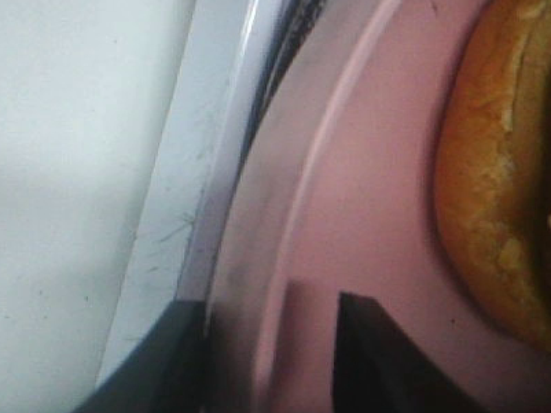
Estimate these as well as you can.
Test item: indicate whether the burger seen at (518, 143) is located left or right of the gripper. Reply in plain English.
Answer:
Compared with the jaws, the burger seen at (518, 143) is off to the right.
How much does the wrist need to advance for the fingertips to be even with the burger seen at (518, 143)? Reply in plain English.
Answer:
Counting only the direction the gripper points, the burger seen at (518, 143) is ahead of the jaw tips by 2.2 inches.
